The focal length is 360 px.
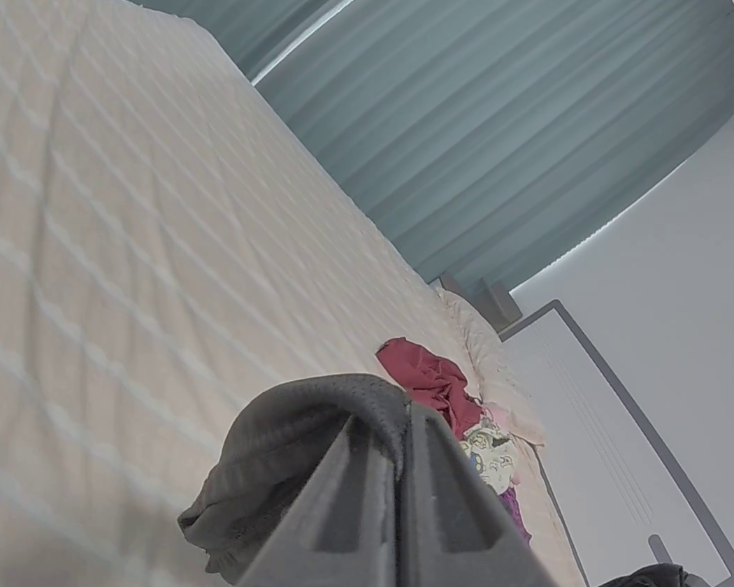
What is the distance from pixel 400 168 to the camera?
1705 millimetres

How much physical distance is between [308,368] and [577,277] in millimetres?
1732

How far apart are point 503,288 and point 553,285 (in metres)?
0.31

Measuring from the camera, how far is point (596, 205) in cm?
182.2

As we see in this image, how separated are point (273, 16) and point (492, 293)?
73.55 inches

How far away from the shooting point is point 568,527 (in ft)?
3.48

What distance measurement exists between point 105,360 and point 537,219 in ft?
6.65

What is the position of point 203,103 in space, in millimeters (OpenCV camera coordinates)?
(-419, -457, 785)

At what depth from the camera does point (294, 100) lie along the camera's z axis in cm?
152.4

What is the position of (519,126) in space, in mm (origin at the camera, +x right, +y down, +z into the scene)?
(761, -814, 1572)

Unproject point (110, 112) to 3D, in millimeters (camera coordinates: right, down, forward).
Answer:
(-430, -275, 478)

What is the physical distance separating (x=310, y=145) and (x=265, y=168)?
0.83m

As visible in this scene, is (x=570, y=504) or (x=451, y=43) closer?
(x=570, y=504)

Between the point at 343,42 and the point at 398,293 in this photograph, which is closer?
the point at 398,293

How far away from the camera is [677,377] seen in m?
1.11

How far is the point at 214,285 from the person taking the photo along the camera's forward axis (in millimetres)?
523

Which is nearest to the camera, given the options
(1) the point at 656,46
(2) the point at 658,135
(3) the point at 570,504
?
(3) the point at 570,504

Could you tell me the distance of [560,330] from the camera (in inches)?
64.37

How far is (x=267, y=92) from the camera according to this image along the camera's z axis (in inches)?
59.11

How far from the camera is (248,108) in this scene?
1026 mm

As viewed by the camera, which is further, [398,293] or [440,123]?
[440,123]

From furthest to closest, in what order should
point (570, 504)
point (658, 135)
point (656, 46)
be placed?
point (658, 135) > point (656, 46) > point (570, 504)

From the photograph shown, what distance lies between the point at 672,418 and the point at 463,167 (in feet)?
4.69
